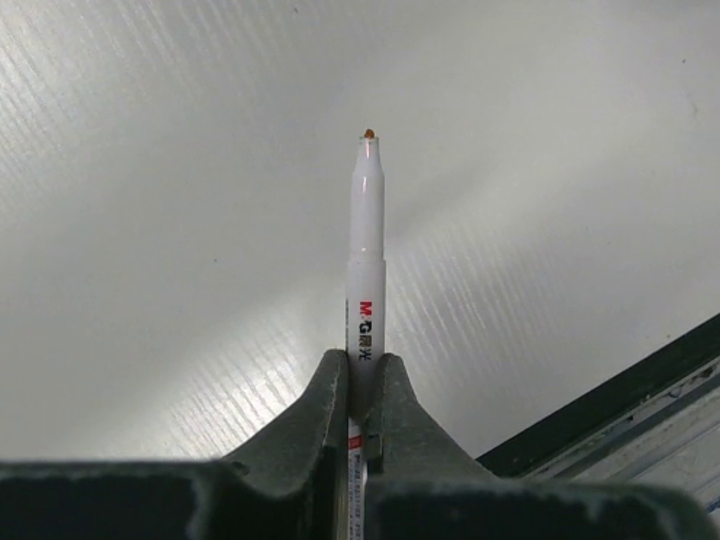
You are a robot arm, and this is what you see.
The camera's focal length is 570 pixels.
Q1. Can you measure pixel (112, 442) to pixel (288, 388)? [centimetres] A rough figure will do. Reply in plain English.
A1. The 3D distance between pixel (112, 442) and pixel (288, 388) comes to 7 cm.

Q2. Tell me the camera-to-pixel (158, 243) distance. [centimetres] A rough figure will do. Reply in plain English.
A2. Looking through the camera, pixel (158, 243) is about 21 cm away.

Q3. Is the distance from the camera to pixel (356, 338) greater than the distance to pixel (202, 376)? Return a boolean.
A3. false

